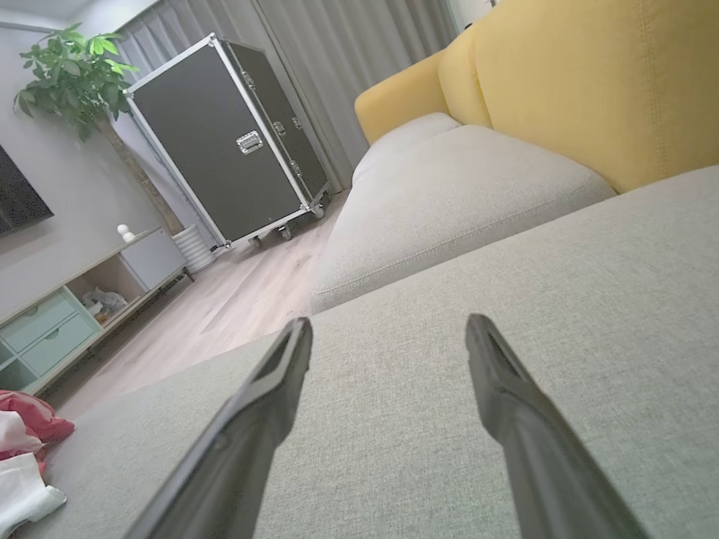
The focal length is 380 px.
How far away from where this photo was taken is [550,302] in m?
0.291

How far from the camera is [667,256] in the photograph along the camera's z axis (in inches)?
10.92

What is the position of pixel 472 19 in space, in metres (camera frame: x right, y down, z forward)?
(0.738, -1.632, 2.537)

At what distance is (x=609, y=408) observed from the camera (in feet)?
0.640

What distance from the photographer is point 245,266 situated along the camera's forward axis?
109.26 inches

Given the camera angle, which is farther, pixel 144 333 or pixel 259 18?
pixel 259 18

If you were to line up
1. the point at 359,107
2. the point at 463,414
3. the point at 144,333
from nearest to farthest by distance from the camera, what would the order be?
1. the point at 463,414
2. the point at 144,333
3. the point at 359,107

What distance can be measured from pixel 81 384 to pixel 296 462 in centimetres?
243.0

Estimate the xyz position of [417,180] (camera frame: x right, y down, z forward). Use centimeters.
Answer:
(14.1, -21.5, 93.4)

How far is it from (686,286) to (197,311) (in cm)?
240.9

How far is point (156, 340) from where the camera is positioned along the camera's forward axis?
219.3 centimetres

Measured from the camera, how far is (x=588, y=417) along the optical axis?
0.196m

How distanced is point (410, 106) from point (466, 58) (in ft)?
3.802

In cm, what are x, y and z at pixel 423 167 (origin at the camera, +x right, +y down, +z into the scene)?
(17.3, -27.1, 103.5)

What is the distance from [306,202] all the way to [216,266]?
1.057 meters

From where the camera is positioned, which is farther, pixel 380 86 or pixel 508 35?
pixel 380 86

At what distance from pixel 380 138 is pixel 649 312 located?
8.463ft

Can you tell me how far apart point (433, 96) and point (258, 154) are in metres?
1.230

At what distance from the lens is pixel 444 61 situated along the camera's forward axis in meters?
2.130

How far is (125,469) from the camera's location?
366mm

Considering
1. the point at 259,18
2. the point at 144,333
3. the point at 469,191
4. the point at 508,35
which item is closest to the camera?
the point at 469,191

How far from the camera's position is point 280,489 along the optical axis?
24.9 cm

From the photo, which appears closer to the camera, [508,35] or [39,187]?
[508,35]
